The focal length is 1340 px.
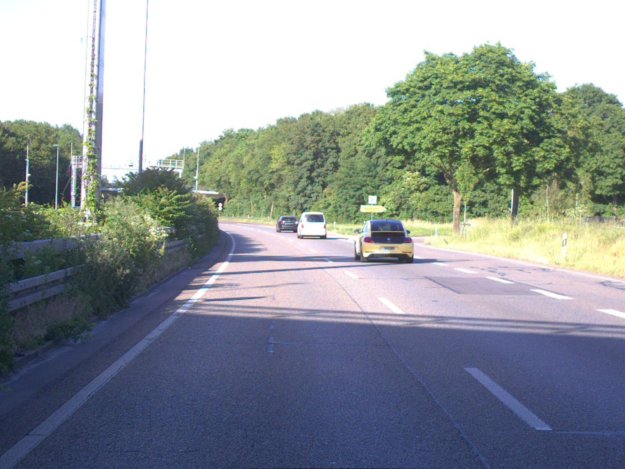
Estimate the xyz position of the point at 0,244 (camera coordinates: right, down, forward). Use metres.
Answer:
(-3.34, 0.10, 14.36)

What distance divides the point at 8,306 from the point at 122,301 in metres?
8.03

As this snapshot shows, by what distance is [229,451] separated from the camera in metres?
8.52

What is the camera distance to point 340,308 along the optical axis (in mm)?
21429

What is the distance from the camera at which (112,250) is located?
19.4 meters

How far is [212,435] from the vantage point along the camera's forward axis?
912cm

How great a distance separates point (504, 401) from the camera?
1098cm

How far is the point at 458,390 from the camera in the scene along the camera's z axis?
11.7 metres

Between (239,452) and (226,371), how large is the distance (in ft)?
14.2

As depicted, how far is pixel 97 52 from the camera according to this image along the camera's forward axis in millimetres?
29808

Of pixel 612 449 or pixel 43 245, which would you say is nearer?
pixel 612 449

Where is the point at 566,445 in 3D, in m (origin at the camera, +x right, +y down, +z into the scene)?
(1.69, 1.40, 8.91)

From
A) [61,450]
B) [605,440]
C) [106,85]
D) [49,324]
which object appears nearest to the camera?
[61,450]

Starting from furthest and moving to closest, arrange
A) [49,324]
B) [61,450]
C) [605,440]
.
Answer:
[49,324] → [605,440] → [61,450]

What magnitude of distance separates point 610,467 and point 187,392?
431 cm

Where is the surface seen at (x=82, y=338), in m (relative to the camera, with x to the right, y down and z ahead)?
(-2.78, 1.24, 16.17)

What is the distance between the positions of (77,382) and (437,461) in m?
4.59

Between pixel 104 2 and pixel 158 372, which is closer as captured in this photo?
pixel 158 372

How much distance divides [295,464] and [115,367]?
522 centimetres

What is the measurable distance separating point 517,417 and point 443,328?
8162 millimetres

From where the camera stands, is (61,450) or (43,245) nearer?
(61,450)

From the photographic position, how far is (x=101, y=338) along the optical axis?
16248 mm

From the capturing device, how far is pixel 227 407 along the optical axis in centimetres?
1055
